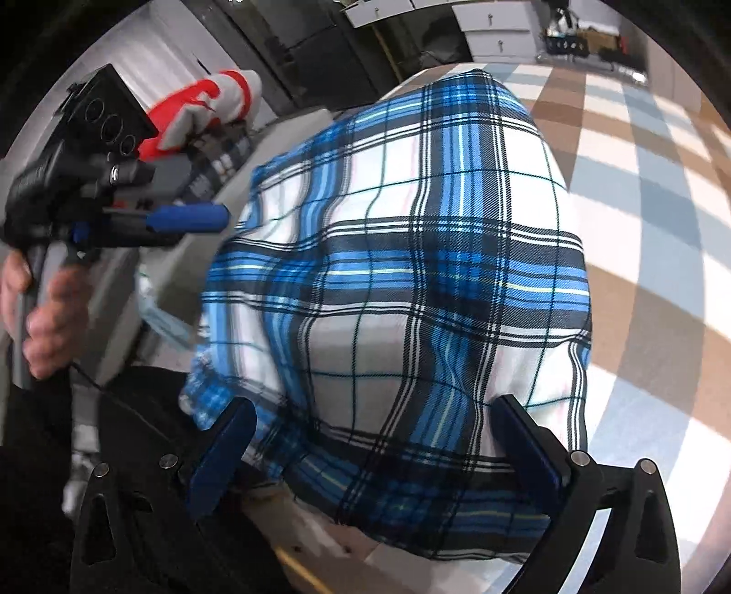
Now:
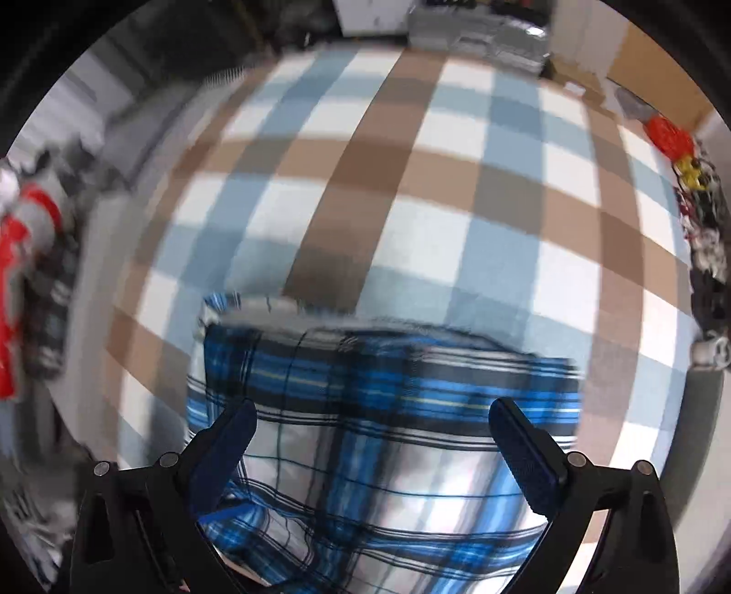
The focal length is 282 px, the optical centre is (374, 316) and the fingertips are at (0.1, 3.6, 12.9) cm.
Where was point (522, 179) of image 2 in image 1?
[672, 192]
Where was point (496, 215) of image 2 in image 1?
[662, 224]
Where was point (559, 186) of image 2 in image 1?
[705, 208]
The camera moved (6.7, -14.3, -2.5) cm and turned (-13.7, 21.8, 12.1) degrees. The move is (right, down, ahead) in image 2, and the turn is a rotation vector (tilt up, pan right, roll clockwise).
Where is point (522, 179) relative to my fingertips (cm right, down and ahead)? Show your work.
Same point in image 1: (672, 192)
Lens distortion: too large to triangulate
Depth by eye ≈ 20.9 cm
Right of the camera ≈ 13.5 cm
Down from the camera ≈ -12.5 cm
Offset = (right, down, depth) − fingertips = (13.5, -12.5, 20.9) − (0.1, 3.6, 12.9) = (13.4, -16.1, 8.0) cm
Would closing now pinch that exact spot? no
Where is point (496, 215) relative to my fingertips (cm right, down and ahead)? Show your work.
Same point in image 1: (662, 224)
Lens distortion: too large to triangulate
Depth by eye ≈ 20.7 cm
Right of the camera ≈ 10.1 cm
Down from the camera ≈ -8.3 cm
Offset = (right, down, depth) − fingertips = (10.1, -8.3, 20.7) − (0.1, 3.6, 12.9) = (10.0, -11.9, 7.8) cm
Would closing now pinch that exact spot? no
